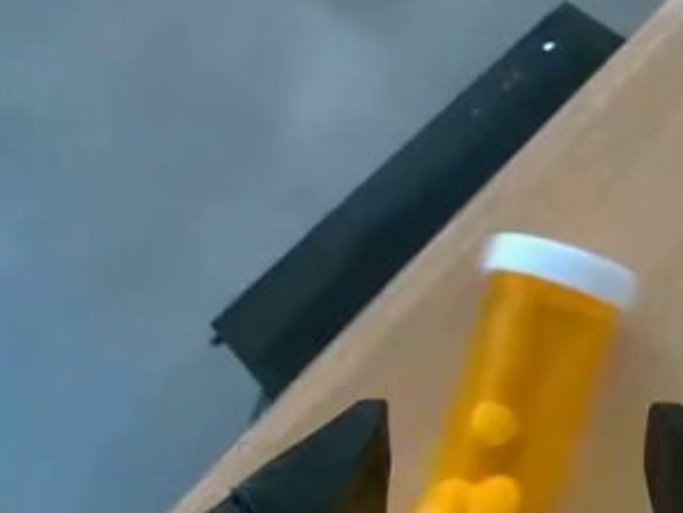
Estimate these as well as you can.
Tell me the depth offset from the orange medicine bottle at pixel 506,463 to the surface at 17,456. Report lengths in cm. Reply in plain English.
Depth-wise, the surface at 17,456 exceeds the orange medicine bottle at pixel 506,463 by 105.2 cm.
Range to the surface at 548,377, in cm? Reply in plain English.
In this image, the depth of the surface at 548,377 is roughly 12.9 cm.
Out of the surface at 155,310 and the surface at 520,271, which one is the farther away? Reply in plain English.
Ranking the surface at 155,310 and the surface at 520,271 by depth, the farther comes out as the surface at 155,310.
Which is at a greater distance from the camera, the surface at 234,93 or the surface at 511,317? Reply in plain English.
When the surface at 234,93 and the surface at 511,317 are compared by camera distance, the farther is the surface at 234,93.
